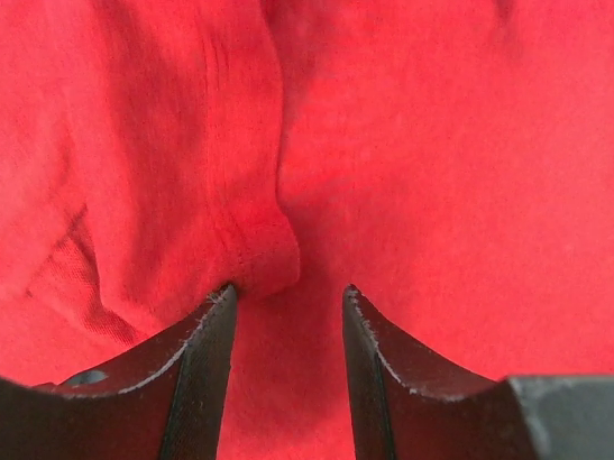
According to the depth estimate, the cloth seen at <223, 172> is 14.8 centimetres from the camera.
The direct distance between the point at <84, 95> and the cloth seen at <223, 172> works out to 4.8 centimetres.
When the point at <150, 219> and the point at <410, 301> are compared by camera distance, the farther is the point at <410, 301>.
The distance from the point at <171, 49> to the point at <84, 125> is 3.6 centimetres.
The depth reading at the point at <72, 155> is 15.0 centimetres.
